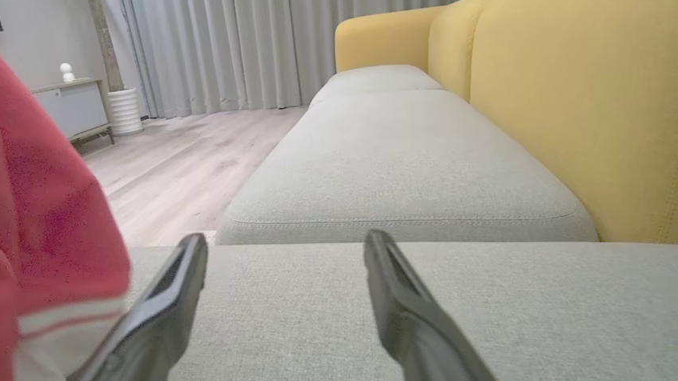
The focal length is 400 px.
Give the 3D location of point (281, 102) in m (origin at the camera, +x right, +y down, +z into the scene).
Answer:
(-0.560, -0.854, 3.817)

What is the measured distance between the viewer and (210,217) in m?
1.45

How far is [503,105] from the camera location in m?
1.11

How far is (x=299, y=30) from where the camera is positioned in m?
3.59

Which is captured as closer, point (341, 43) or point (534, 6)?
point (534, 6)

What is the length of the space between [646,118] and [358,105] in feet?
2.76

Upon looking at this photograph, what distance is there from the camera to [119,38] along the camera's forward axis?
343.2 centimetres

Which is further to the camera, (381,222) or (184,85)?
(184,85)

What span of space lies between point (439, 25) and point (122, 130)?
8.361 ft

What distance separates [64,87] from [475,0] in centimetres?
245.1

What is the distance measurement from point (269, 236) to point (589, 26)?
1.958 ft

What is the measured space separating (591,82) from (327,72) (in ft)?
10.60

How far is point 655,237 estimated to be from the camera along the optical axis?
0.54m

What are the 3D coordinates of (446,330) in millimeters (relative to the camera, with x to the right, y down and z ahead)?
(20, 26, 76)

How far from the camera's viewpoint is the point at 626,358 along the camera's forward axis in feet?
0.86

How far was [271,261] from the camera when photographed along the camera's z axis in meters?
0.40

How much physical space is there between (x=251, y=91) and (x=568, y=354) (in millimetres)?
3821

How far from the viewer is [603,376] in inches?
9.76

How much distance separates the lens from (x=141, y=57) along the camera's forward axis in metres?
3.69

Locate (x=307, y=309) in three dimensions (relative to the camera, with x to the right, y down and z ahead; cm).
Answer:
(-2.5, 9.6, 31.2)

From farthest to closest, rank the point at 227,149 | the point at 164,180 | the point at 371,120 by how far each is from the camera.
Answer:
the point at 227,149 > the point at 164,180 > the point at 371,120

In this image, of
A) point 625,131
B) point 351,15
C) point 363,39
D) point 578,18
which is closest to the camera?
point 625,131

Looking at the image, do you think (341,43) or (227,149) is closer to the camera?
(227,149)
